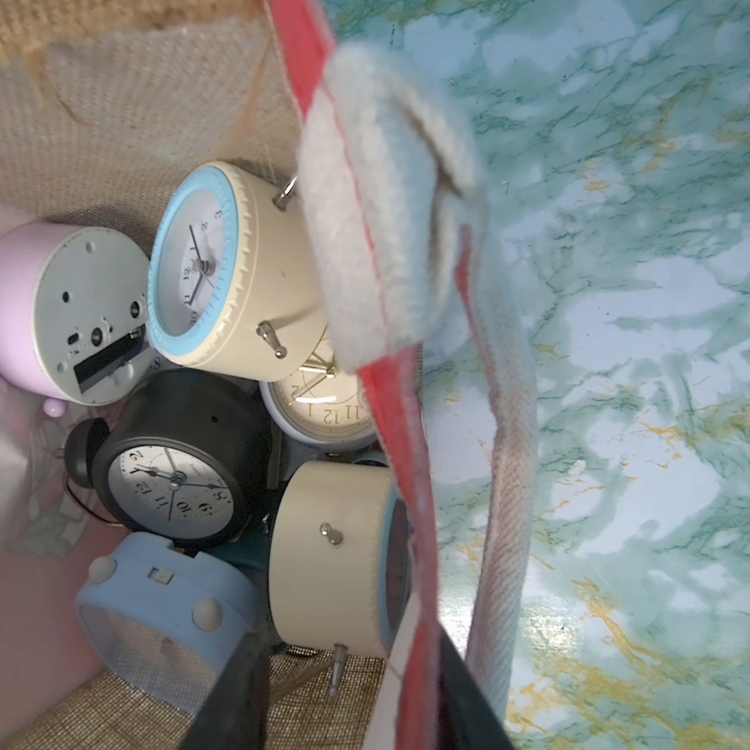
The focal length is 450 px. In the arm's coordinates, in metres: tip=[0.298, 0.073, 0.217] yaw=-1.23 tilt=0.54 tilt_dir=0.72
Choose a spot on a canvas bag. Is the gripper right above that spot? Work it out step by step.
Canvas bag: at (78, 84)
Going straight down, the gripper lands at: (392, 489)
Error right in the image ≈ -0.067 m
Error up in the image ≈ 0.127 m
Image right, in the arm's axes = (cos(yaw), sin(yaw)) = (cos(-1.23), sin(-1.23)) = (0.334, -0.942)
Image up, in the arm's axes = (-sin(yaw), cos(yaw)) = (0.942, 0.334)
Move = error right × image right + error up × image up = -0.067 × (0.334, -0.942) + 0.127 × (0.942, 0.334) = (0.097, 0.106) m
Target = tip + move = (0.298, 0.073) + (0.097, 0.106) = (0.395, 0.179) m
Length of the move = √(0.097² + 0.106²) = 0.144 m
Lined up (within 0.02 m)? 0.144 ≥ 0.02, so no
